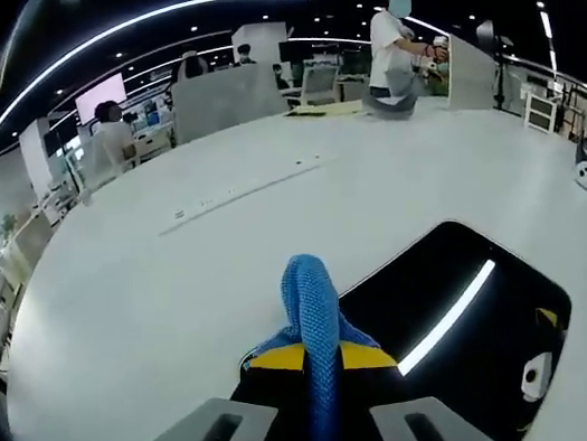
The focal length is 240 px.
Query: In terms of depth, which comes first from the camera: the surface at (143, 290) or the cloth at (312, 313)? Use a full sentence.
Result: Of the two, the surface at (143, 290) and the cloth at (312, 313), the one nearest the camera is the cloth at (312, 313).
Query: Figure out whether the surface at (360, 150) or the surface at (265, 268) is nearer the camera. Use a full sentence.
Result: Weighing the surface at (265, 268) against the surface at (360, 150) for camera distance, the nearer is the surface at (265, 268).
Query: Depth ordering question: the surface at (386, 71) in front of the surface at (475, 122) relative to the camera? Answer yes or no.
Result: no
